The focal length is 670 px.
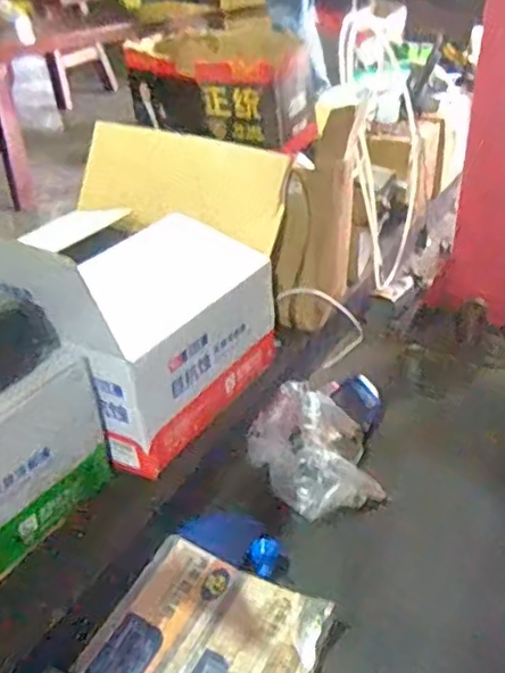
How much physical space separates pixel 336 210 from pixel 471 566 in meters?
0.83

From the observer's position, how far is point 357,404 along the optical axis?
4.803 feet

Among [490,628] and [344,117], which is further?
[344,117]

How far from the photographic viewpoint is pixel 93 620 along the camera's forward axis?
1.05 meters

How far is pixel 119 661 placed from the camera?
1.01 m

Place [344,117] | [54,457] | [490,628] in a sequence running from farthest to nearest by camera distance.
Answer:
[344,117]
[54,457]
[490,628]

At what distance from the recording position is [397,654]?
3.147ft

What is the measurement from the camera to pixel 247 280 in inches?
50.08

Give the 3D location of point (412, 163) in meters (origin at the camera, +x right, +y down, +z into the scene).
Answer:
(0.482, -0.519, 1.990)

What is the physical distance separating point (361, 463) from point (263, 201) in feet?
1.87

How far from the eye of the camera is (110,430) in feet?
3.65

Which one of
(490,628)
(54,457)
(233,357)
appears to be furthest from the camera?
(233,357)

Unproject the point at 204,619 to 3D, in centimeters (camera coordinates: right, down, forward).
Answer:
(-7.7, 45.9, 107.5)

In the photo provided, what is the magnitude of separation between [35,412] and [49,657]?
14.14 inches

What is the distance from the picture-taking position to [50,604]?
3.410 ft

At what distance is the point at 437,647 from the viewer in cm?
94.7

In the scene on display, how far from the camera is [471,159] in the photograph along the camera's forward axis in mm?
1625

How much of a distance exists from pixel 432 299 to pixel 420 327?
8.2 centimetres

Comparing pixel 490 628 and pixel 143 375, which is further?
pixel 143 375

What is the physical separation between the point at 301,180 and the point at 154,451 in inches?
26.21

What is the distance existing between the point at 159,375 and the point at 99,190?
22.71 inches

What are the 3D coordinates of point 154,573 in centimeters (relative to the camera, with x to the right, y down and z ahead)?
(-16.1, 39.7, 112.3)

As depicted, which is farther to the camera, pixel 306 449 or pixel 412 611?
pixel 306 449
